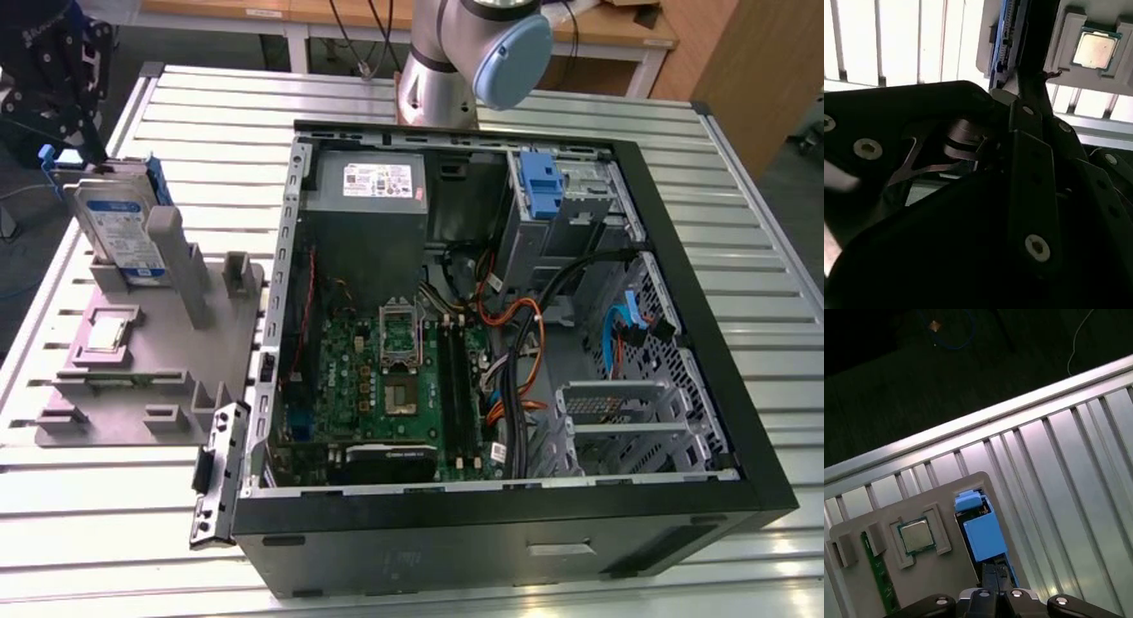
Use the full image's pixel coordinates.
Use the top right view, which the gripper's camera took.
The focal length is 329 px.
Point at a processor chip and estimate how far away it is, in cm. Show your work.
Position in the image: (1095, 49)
Opposite edges: (1077, 44), (1112, 56)
Size in pixels = sqrt((1112 - 1077)^2 + (56 - 44)^2) = 37 px
Real size: about 3.3 cm
Distance from the camera = focal length * real size / size in pixels = 329 * 3.3 / 37 = 29.3 cm
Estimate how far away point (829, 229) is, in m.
0.067
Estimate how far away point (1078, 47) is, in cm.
28.8
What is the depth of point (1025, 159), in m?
0.089
